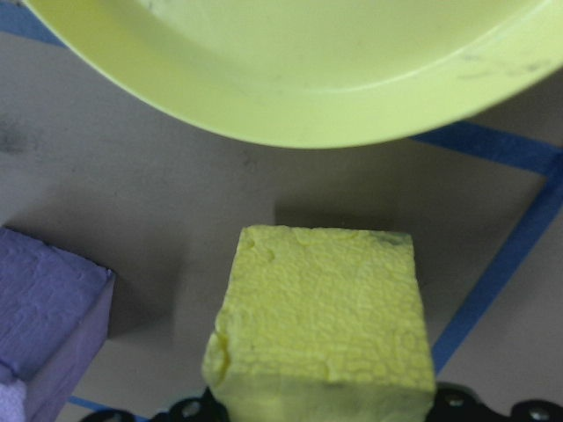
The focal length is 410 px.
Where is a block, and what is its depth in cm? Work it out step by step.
Location: (319, 340)
Opposite edges: (215, 323), (424, 323)
Apparent size = 424 − 215 = 209 px
Actual size ≈ 6.1 cm
Distance = focal length × actual size ÷ apparent size = 410 × 6.1 ÷ 209 = 12.0 cm
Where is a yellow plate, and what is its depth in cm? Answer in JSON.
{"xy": [302, 74], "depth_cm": 12.2}
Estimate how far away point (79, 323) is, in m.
0.168
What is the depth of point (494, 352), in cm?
17.8
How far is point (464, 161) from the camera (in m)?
0.133
